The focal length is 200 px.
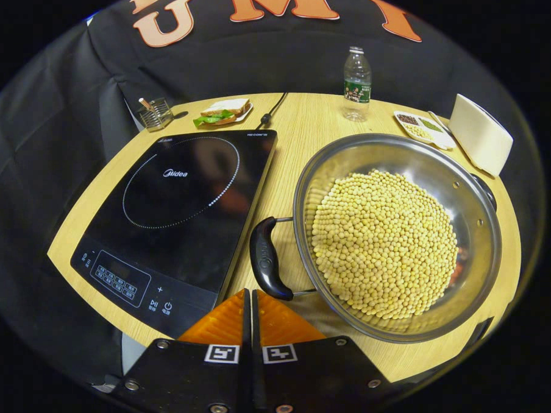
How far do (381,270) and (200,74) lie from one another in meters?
0.86

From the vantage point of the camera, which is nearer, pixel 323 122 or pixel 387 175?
pixel 387 175

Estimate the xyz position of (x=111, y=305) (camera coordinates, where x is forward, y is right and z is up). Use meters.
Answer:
(0.174, -0.233, -0.168)

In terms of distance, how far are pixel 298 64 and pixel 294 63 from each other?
0.02 metres

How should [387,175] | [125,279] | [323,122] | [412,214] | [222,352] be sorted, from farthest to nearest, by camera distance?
1. [323,122]
2. [387,175]
3. [412,214]
4. [125,279]
5. [222,352]

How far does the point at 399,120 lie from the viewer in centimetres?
36.7

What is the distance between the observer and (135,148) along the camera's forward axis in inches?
17.04

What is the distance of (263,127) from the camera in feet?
1.35

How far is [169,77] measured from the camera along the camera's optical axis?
564 millimetres

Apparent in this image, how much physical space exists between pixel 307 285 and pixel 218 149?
0.24 metres

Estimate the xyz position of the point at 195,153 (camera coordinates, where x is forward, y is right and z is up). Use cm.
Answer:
(27.9, -12.4, 9.5)

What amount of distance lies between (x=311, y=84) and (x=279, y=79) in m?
0.12

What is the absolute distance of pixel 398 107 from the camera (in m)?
0.46

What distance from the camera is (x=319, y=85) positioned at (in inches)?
21.90

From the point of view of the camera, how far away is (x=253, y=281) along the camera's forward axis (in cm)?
20.5

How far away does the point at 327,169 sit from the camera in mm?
244

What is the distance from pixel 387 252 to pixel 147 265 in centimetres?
26.9

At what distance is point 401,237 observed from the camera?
20.1 cm

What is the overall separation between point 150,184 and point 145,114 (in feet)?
1.20

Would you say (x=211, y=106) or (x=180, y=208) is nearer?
(x=180, y=208)

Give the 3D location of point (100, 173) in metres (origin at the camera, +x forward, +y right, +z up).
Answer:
(0.388, -0.499, 0.114)

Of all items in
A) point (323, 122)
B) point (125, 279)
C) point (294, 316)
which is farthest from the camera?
point (323, 122)

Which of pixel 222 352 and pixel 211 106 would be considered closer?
pixel 222 352
